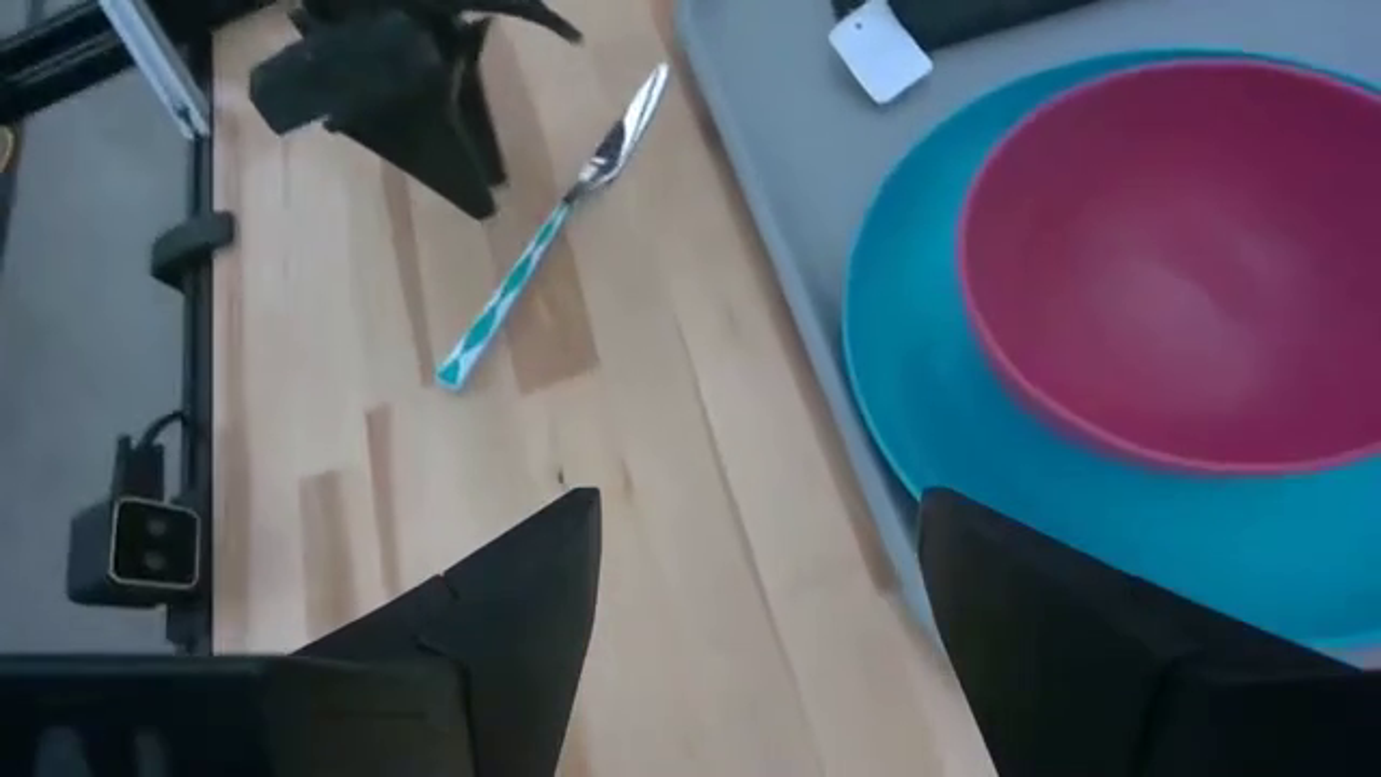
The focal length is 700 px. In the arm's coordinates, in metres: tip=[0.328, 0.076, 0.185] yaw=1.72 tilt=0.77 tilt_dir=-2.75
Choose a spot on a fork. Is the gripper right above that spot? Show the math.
Fork: pixel (547, 232)
Going straight down, the gripper lands at: (833, 617)
Offset right in the image ~ -0.140 m
Offset up in the image ~ 0.205 m
Image right, in the arm's axes = (cos(yaw), sin(yaw)) = (cos(1.72), sin(1.72)) = (-0.149, 0.989)
Image up, in the arm's axes = (-sin(yaw), cos(yaw)) = (-0.989, -0.149)
Move = offset right * image right + offset up * image up = -0.140 * (-0.149, 0.989) + 0.205 * (-0.989, -0.149) = (-0.182, -0.169) m
Goal = tip + move = (0.328, 0.076) + (-0.182, -0.169) = (0.146, -0.093) m
Length of the move = sqrt((-0.182)**2 + (-0.169)**2) = 0.248 m
Lined up (within 0.02 m)? 0.248 >= 0.02, so no
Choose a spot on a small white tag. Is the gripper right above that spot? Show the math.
Small white tag: pixel (874, 48)
Going straight down, the gripper lands at: (833, 617)
Offset right in the image ~ 0.044 m
Offset up in the image ~ 0.286 m
Image right, in the arm's axes = (cos(yaw), sin(yaw)) = (cos(1.72), sin(1.72)) = (-0.149, 0.989)
Image up, in the arm's axes = (-sin(yaw), cos(yaw)) = (-0.989, -0.149)
Move = offset right * image right + offset up * image up = 0.044 * (-0.149, 0.989) + 0.286 * (-0.989, -0.149) = (-0.289, 0.001) m
Goal = tip + move = (0.328, 0.076) + (-0.289, 0.001) = (0.039, 0.077) m
Length of the move = sqrt((-0.289)**2 + 0.001**2) = 0.289 m
Lined up (within 0.02 m)? 0.289 >= 0.02, so no
